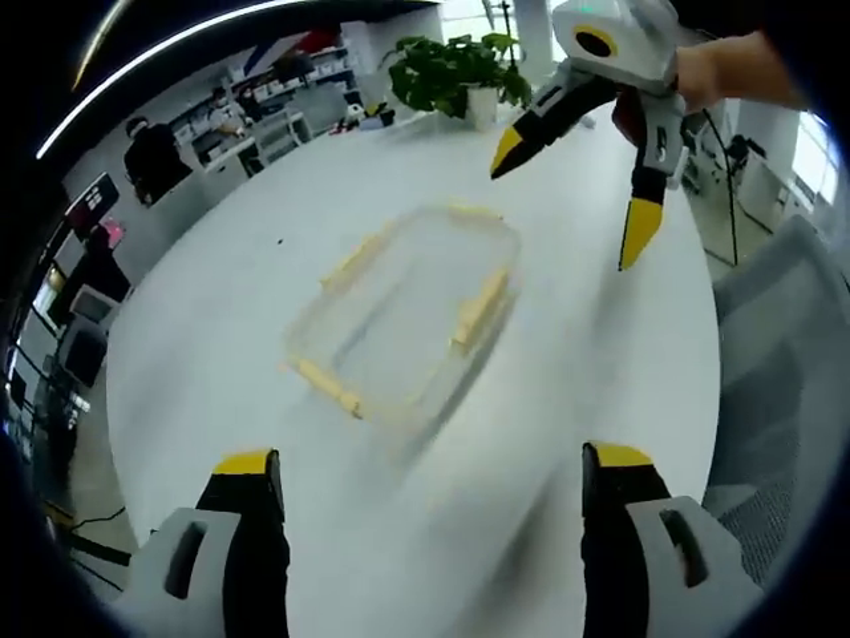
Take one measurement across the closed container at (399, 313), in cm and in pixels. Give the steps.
Real span ≈ 13.7 cm
Opposite edges: (346, 259), (481, 367)
Span in the image = √((481 - 346)² + (367 - 259)²) = 173 px
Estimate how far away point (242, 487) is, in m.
0.06
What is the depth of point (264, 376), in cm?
24.3
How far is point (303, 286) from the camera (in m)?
0.31
